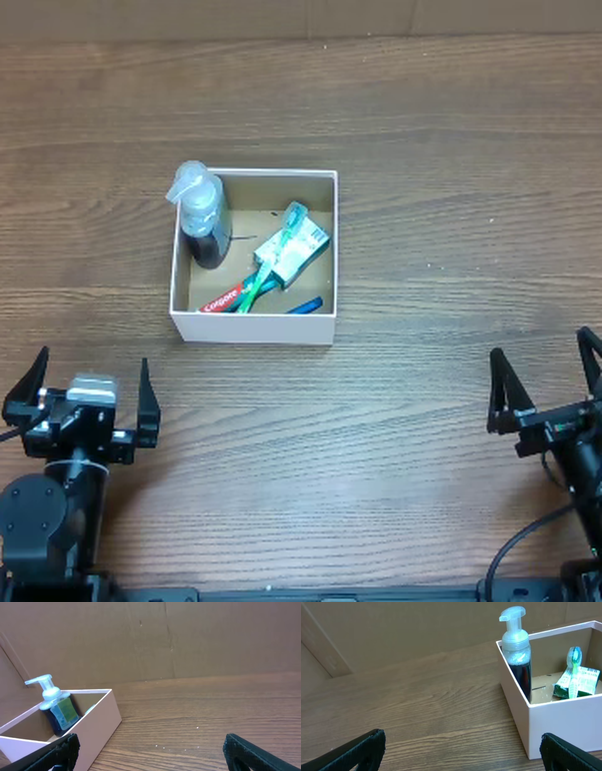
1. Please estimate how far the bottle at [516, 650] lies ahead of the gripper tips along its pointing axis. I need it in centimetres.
approximately 17.9 centimeters
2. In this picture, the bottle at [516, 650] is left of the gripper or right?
right
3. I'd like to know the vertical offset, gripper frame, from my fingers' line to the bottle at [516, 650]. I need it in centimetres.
up by 0.4 centimeters
